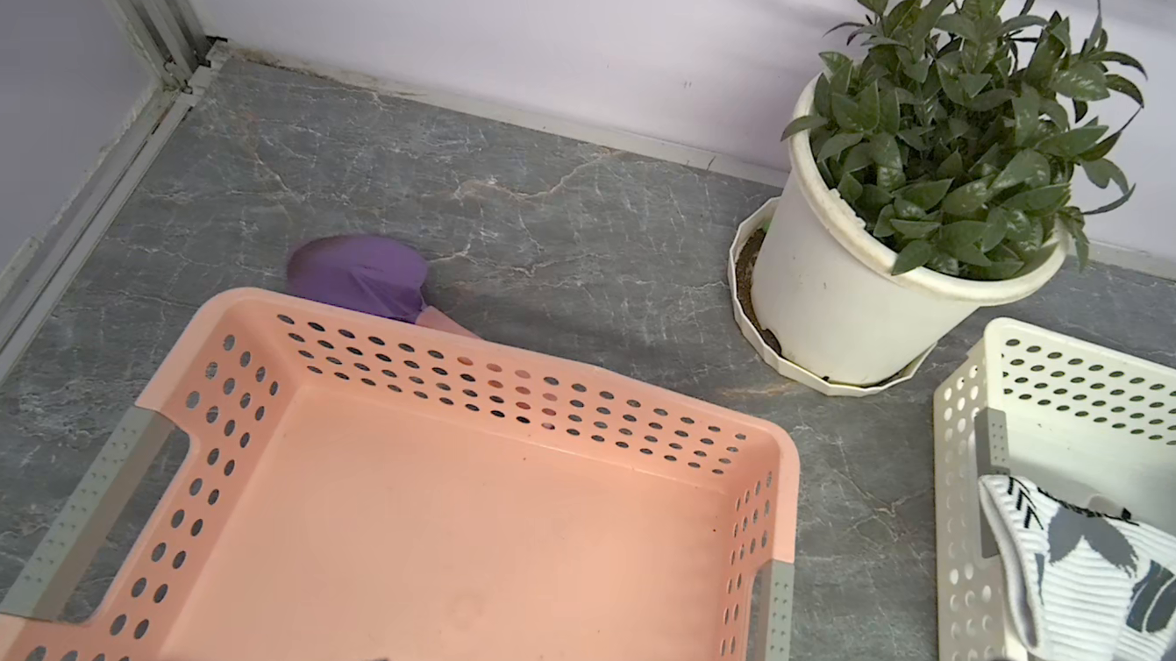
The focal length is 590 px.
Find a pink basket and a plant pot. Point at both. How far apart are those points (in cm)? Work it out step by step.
Pink basket: pixel (487, 515), depth ≈ 33.9 cm
Plant pot: pixel (850, 317), depth ≈ 35.3 cm
Gap across the image ≈ 23.8 cm
Depth gap = 35.3 - 33.9 = 1.4 cm
Straight-line distance = √(gap across the image² + depth gap²) = √(23.8² + 1.4²) = 23.8 cm
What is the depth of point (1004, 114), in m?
0.300
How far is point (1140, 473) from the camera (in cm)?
44.2
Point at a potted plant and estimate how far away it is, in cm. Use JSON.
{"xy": [943, 135], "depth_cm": 31.6}
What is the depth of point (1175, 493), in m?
0.439
